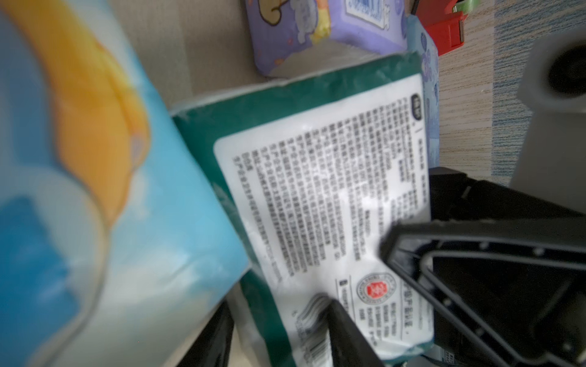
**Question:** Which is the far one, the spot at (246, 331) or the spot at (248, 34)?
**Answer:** It would be the spot at (248, 34).

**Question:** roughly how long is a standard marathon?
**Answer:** about 42.2 km, or 26.2 miles

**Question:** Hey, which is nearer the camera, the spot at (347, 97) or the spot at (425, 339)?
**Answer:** The spot at (347, 97), by the look of it.

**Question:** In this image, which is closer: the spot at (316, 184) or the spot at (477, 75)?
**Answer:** The spot at (316, 184) is in front.

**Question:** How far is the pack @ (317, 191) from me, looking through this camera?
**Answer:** It's roughly 6.6 centimeters from the lens.

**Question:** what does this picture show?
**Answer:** it's a close-up from a gripper's camera of a few colorful packages, with the back of a green and white one in the center.

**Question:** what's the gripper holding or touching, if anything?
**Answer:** looks like the green and white package

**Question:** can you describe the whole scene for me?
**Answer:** a green and white package with dense printed text on its back sits in the middle, with black gripper parts at the right and bottom edges. a light blue package with orange shapes fills the left side, and a purple package is at the top. part of a red object and some striped, woven-looking surface show in the upper right.

